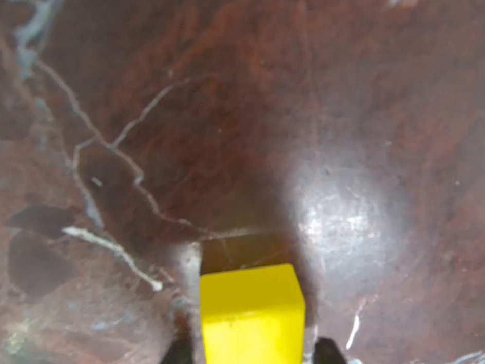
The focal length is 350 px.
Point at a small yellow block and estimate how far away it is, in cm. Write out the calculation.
Pixel: (253, 309)
Endpoints: (206, 359), (302, 348)
Apparent size = sqrt((302 - 206)^2 + (359 - 348)^2) = 97 px
Physical size ≈ 2.4 cm
Distance from the camera = focal length * physical size / apparent size = 350 * 2.4 / 97 = 8.7 cm
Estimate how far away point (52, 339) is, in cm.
9.1
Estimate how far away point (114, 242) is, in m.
0.08
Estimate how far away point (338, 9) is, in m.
0.07
